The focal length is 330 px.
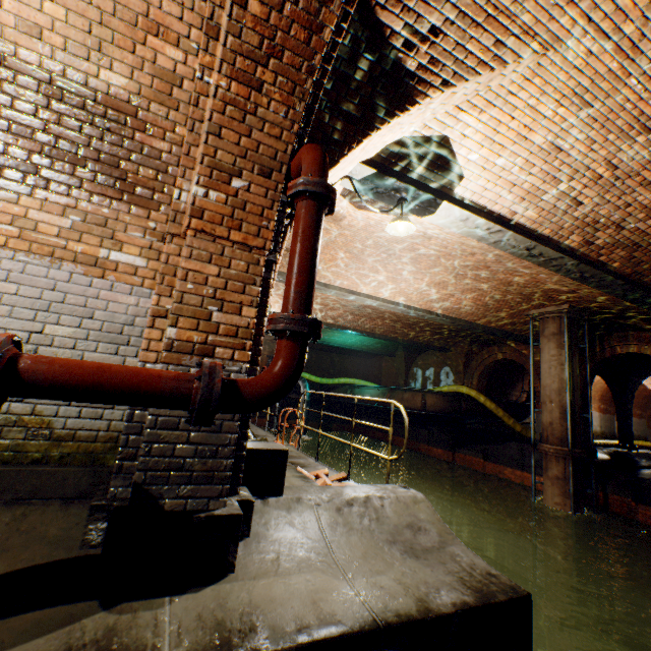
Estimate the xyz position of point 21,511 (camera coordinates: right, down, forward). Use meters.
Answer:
(-2.16, 1.32, 2.31)

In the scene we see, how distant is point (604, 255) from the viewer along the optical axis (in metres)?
6.26

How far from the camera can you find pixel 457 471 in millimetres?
15156

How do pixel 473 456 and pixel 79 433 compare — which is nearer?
pixel 79 433

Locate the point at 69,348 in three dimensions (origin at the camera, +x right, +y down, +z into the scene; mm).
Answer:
(-2160, 193, 2748)

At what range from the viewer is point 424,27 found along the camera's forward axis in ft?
9.73

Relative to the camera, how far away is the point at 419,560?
113 inches

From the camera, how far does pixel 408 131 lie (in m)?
3.98

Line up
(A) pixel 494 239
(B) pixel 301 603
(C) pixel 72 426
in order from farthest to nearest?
(A) pixel 494 239 > (C) pixel 72 426 > (B) pixel 301 603

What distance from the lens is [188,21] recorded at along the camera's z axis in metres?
2.69

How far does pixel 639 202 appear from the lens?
4992 mm

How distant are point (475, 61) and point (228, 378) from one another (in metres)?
3.78

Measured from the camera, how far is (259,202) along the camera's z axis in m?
2.83

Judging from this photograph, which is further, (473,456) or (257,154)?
(473,456)

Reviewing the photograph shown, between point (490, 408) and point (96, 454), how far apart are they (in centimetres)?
1644

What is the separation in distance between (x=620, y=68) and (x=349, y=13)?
2.85m

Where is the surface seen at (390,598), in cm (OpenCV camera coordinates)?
(46, 196, 233)

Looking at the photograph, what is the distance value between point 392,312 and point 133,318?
11.1 metres

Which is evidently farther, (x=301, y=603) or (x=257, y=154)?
(x=257, y=154)

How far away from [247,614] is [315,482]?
2.48 m

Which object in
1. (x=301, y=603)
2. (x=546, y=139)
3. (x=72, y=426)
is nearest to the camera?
(x=301, y=603)

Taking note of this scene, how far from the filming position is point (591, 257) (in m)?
6.32

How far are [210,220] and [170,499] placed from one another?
2140 millimetres
